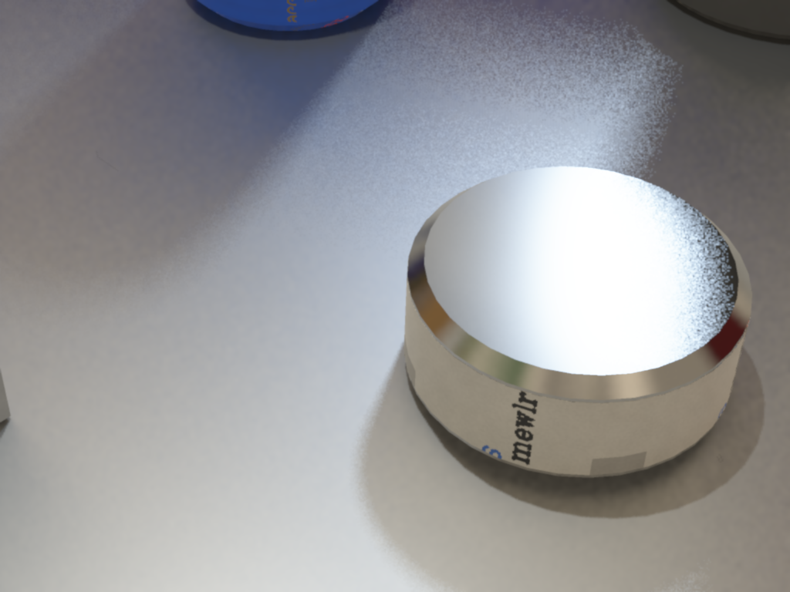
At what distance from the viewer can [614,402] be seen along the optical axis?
340mm

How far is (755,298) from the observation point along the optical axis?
1.348 feet

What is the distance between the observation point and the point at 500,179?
390 mm

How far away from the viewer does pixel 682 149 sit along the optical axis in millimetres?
460

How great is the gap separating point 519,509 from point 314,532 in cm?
4.9

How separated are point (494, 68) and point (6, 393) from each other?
0.653 feet

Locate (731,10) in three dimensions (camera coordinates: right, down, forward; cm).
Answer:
(11.3, -9.6, 50.3)

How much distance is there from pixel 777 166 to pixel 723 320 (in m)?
0.118

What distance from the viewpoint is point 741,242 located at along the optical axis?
0.428 metres

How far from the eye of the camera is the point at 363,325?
1.310 feet

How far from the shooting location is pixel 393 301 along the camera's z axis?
1.333ft

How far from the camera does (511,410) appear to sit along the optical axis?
13.66 inches

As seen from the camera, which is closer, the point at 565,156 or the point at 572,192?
the point at 572,192

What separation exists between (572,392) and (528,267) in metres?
0.040

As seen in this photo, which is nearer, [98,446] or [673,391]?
[673,391]

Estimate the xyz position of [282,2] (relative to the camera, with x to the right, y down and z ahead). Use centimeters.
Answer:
(-3.7, -9.6, 48.9)

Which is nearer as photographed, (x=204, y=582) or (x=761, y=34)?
(x=204, y=582)
